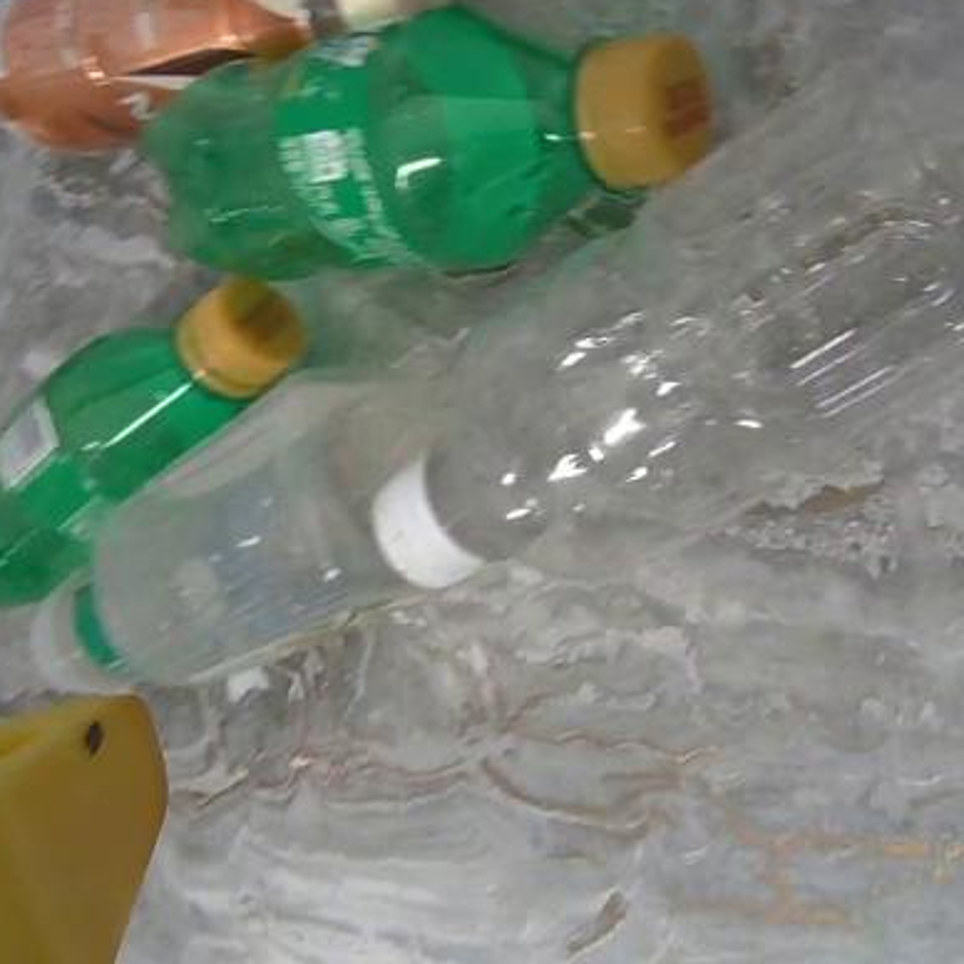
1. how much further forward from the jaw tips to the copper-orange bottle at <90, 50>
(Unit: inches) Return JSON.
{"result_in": 9}
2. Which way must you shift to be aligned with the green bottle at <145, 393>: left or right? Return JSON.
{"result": "left"}
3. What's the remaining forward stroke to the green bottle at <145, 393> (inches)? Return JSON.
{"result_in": 7}
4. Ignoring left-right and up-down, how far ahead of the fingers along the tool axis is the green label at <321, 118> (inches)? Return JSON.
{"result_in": 6}
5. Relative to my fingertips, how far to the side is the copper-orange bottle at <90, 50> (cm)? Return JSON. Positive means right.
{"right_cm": -16}
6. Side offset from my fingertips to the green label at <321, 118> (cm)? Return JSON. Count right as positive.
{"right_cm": -7}
